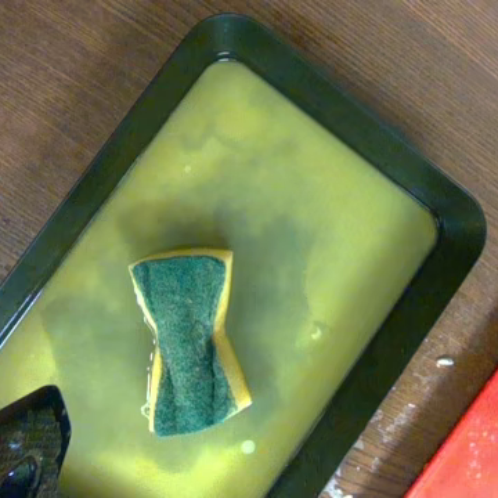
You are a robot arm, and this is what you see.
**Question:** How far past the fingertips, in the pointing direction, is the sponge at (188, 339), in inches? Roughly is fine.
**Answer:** 5

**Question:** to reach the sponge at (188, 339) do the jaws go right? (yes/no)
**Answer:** no

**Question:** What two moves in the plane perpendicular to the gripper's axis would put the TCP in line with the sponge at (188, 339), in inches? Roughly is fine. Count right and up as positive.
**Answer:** [-2, -3]

